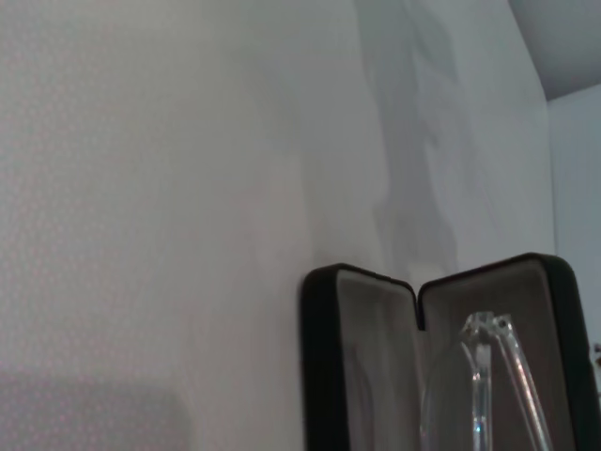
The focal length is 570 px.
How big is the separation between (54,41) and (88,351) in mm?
77

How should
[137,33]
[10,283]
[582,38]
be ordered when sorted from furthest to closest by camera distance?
1. [582,38]
2. [137,33]
3. [10,283]

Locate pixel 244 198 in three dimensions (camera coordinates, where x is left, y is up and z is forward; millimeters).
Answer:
(21, 10, 190)

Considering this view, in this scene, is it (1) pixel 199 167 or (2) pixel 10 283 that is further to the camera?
(1) pixel 199 167

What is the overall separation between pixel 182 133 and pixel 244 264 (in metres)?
0.045

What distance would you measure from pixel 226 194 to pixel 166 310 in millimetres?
46

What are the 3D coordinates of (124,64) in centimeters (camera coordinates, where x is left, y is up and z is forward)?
(5.1, 4.5, 15.9)

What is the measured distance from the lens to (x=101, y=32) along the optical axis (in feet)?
0.509

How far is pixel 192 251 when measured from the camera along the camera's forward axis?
0.166 m

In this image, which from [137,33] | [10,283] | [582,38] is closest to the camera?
[10,283]

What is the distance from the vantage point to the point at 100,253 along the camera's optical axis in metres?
0.142

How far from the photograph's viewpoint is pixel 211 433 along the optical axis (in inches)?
6.10

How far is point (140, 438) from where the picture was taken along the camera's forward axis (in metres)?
0.137

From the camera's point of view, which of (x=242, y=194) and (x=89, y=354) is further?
(x=242, y=194)

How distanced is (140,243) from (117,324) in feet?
0.074

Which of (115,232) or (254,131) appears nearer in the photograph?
(115,232)

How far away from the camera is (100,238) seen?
0.143m

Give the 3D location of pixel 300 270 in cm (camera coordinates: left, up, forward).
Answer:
(0.3, -1.5, 20.5)

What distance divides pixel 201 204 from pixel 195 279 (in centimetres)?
2.4

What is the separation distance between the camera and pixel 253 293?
18.3cm

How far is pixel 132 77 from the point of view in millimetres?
161

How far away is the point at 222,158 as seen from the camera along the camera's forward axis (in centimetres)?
18.5

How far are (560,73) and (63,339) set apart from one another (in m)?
0.640
